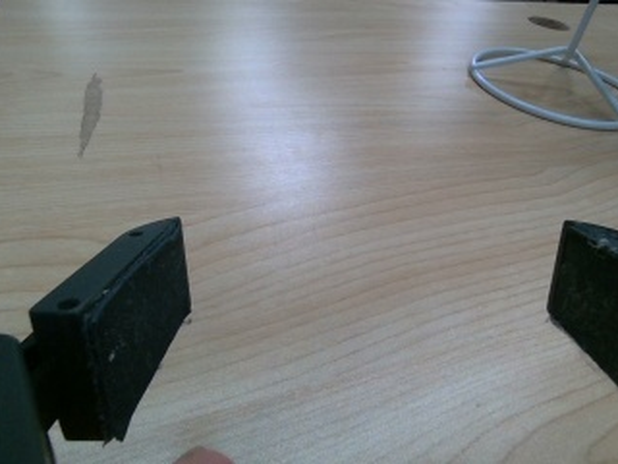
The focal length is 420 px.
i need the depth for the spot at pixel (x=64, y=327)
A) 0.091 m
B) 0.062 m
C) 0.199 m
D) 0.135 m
B)

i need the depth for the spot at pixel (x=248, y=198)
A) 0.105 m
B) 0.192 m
B)

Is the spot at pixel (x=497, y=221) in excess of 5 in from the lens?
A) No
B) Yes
B)

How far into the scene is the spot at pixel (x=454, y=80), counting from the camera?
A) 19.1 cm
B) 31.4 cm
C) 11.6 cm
B)

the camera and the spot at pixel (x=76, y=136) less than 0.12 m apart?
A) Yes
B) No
B)

